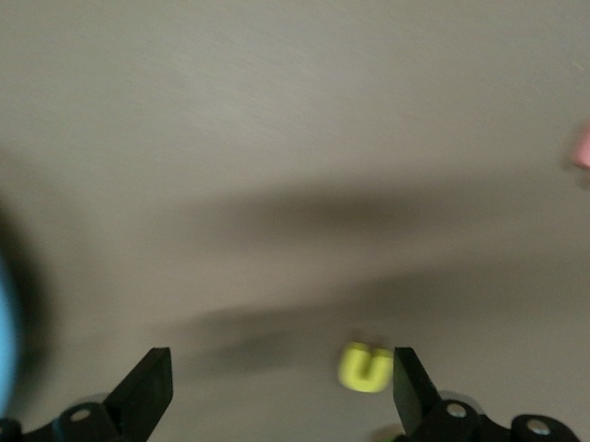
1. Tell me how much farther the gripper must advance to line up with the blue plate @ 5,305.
About 14 millimeters
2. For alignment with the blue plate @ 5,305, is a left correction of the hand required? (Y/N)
Y
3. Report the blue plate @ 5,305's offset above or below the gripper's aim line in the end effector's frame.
Up: 17 millimeters
